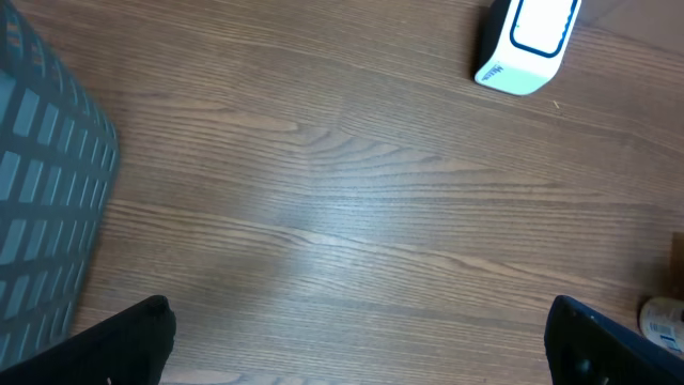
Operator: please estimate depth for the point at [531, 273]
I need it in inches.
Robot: 18.0 in
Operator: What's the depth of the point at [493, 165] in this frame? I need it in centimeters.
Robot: 46.2 cm
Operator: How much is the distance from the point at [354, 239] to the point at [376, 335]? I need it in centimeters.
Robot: 11.6 cm
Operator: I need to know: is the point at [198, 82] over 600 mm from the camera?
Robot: Nope
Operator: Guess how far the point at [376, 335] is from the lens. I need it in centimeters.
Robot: 40.6 cm
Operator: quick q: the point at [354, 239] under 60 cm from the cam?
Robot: Yep
